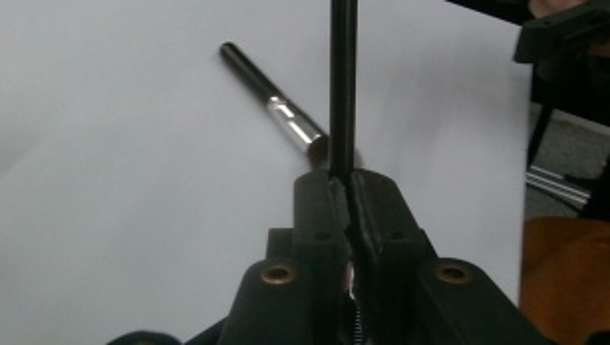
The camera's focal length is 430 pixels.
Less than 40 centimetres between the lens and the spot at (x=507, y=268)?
yes
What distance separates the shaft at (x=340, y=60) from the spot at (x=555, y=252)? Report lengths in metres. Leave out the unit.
0.320
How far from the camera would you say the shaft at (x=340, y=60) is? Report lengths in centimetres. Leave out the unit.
10.8
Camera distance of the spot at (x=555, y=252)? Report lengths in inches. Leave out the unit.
13.6
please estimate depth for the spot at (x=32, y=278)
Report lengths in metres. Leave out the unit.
0.212
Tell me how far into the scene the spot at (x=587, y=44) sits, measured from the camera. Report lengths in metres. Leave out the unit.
0.229
